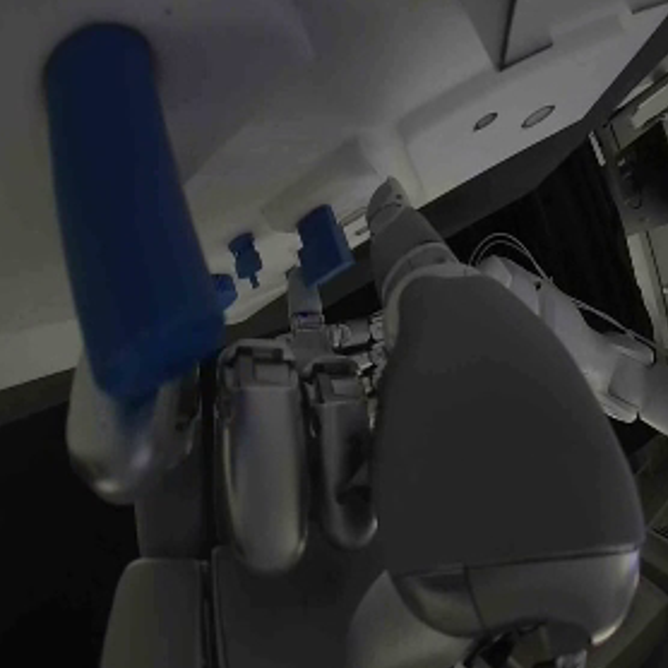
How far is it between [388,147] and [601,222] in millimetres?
1407

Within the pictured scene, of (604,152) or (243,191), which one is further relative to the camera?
(604,152)

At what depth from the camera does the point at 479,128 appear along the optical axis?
5.49 inches

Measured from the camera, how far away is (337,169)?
0.423 ft

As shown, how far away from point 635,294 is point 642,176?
1.317ft

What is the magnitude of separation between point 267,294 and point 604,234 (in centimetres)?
138.8

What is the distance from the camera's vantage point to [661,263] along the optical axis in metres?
1.868

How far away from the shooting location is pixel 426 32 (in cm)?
7.5

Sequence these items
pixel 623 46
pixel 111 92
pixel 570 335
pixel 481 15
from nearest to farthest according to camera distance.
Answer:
pixel 111 92, pixel 481 15, pixel 623 46, pixel 570 335

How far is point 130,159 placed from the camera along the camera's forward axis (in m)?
0.032

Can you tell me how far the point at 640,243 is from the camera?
76.90 inches

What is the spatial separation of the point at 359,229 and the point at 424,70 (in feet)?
0.403

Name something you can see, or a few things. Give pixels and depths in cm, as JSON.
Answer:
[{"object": "short blue peg", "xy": [133, 224], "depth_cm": 3.2}]

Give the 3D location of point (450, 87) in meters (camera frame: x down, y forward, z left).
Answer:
(-0.079, 0.107, -0.044)

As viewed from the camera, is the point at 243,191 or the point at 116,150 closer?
the point at 116,150

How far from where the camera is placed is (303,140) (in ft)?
0.349

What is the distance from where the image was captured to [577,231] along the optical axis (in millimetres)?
1045

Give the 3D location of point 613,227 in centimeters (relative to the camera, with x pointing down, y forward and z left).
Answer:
(-35.2, 97.6, -114.9)
